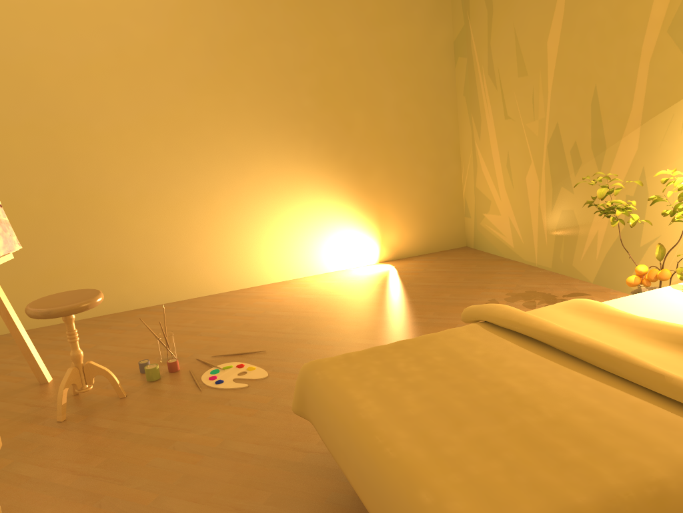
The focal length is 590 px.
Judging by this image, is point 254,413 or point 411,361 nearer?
point 411,361

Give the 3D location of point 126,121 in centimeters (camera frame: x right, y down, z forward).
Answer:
(-158, -99, 434)

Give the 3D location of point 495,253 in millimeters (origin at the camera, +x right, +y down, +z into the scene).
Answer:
(1311, -26, 5043)

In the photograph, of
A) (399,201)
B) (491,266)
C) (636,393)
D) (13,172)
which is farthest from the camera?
(399,201)

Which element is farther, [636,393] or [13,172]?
[13,172]

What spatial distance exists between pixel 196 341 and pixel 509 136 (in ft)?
9.14

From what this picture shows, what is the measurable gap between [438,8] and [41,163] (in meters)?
3.37

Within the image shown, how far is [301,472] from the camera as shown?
85.3 inches

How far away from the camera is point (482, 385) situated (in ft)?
5.77

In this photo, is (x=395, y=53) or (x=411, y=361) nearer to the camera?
(x=411, y=361)

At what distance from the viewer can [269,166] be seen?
4.75m

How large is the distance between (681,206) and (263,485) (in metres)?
2.20

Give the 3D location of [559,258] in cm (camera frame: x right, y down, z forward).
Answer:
(157, 1, 427)

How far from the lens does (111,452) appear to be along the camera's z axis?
2462 millimetres

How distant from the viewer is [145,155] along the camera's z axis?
4.42 metres

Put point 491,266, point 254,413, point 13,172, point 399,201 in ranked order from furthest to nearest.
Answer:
point 399,201 → point 491,266 → point 13,172 → point 254,413

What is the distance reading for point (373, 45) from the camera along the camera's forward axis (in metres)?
4.86

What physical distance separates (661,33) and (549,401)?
2.48 m

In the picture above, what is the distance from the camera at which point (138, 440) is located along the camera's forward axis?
99.9 inches

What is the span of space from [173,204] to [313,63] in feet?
5.17

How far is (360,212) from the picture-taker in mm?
5073

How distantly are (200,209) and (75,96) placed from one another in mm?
1176

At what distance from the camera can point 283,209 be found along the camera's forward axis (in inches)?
191
